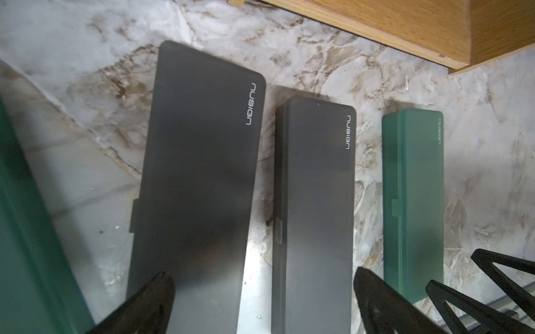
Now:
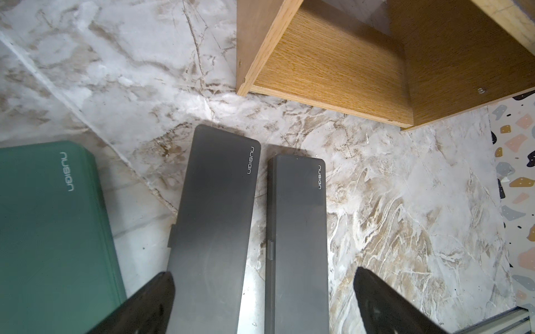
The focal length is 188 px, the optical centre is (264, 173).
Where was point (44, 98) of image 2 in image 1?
out of view
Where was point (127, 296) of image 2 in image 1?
[84, 295]
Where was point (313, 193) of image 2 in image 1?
[339, 154]
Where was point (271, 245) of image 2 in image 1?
[280, 225]
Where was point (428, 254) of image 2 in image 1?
[461, 227]
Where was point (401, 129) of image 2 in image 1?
[449, 72]
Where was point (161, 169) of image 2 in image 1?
[117, 118]
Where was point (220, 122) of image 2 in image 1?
[204, 48]
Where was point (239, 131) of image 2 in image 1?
[233, 63]
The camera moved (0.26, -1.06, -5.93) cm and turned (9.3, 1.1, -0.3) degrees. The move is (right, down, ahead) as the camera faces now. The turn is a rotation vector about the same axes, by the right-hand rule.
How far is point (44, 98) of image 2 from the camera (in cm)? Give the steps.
In image 1: out of view, so can't triangulate
Depth: about 15.4 cm
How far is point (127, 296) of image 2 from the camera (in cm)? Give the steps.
In image 1: (84, 295)
Lens distortion: small, but non-square pixels can throw off triangulation
Depth: about 16.1 cm
